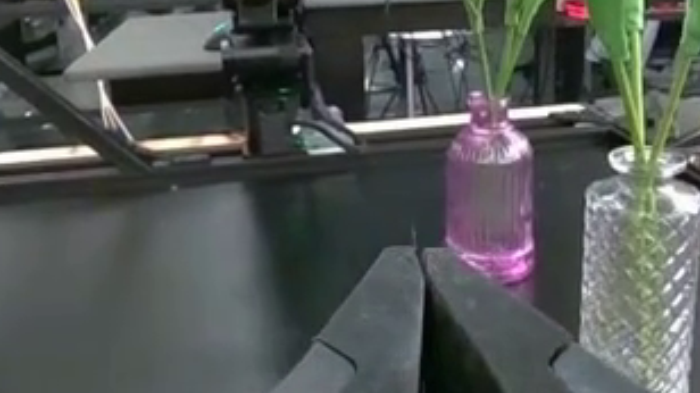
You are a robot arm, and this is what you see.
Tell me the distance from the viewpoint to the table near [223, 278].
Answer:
approx. 21.5 inches
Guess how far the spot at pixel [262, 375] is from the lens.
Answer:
approx. 16.8 inches
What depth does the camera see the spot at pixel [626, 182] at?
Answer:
approx. 13.4 inches
